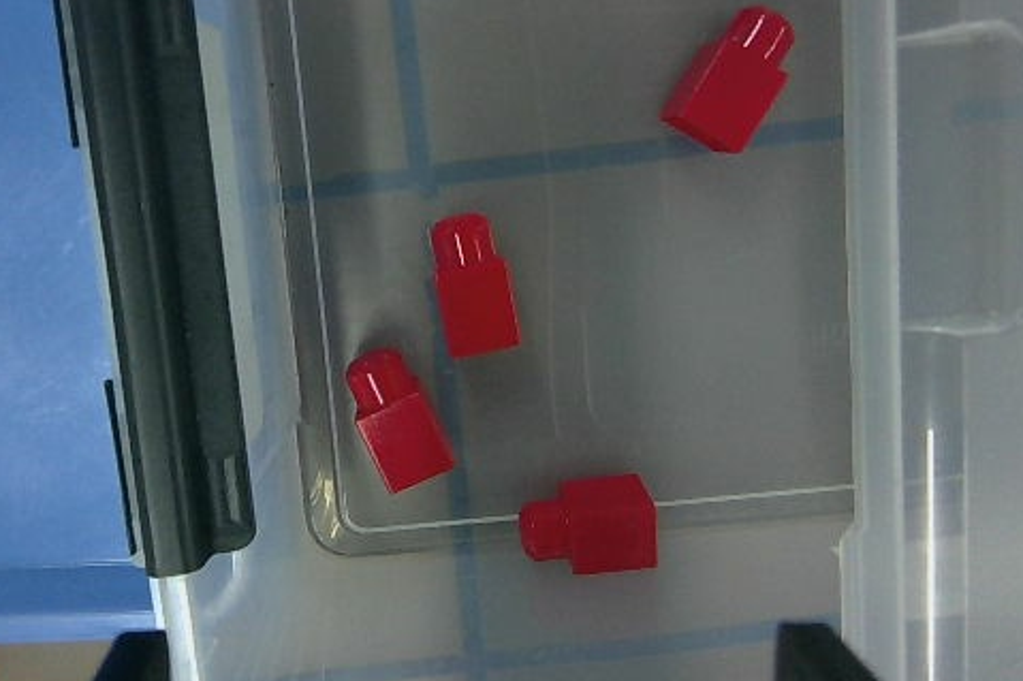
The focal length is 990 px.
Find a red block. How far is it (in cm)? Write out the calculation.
Position in the image: (718, 105)
Edge pixels: (696, 139), (776, 13)
Span in pixels = √((776 − 696)² + (139 − 13)²) = 149 px
Real span ≈ 5.8 cm
Distance from the camera = focal length × real span / span in pixels = 990 × 5.8 / 149 = 38.5 cm
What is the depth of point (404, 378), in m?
0.423
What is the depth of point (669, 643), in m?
0.472
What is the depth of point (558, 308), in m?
0.445
